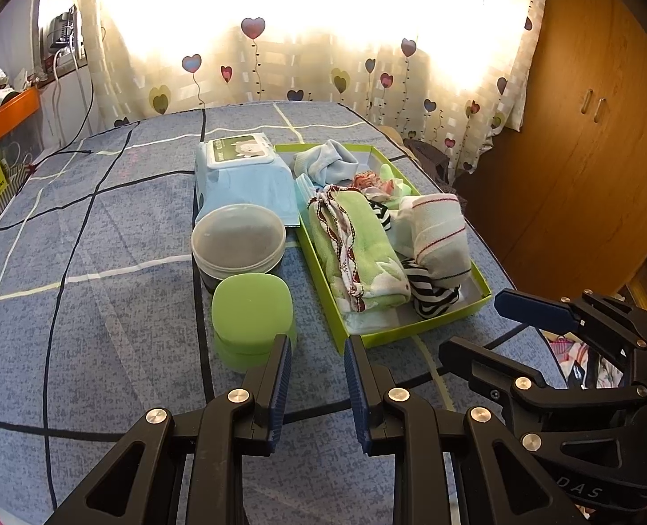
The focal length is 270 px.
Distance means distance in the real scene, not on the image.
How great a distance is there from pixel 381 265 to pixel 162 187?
0.289 metres

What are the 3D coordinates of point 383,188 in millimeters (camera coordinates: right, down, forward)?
(69, -85, 301)

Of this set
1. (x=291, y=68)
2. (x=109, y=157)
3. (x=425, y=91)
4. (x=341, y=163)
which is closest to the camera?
(x=341, y=163)

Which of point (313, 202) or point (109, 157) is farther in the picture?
point (109, 157)

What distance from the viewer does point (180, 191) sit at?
0.300 meters

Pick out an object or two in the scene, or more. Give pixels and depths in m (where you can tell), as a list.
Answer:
- clear-lidded round container (238, 240)
- heart-patterned curtain (317, 65): 0.589 m
- green lidded jar (253, 318): 0.147 m
- blue checked tablecloth (95, 340): 0.165 m

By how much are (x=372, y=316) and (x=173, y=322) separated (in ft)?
0.520

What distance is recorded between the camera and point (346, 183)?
11.82 inches

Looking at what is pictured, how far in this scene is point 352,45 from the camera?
55.2cm

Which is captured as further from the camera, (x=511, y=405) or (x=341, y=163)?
(x=341, y=163)

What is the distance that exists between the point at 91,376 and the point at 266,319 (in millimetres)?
164

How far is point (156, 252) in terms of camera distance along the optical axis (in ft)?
0.777

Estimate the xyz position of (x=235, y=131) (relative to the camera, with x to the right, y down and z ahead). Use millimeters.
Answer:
(-157, -239, 438)

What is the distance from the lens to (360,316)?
19.7cm

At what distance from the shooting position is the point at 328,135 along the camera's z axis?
46.6 centimetres

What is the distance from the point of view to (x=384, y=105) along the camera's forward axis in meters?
0.758

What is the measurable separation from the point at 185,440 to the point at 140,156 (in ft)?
1.518

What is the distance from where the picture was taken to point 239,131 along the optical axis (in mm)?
437
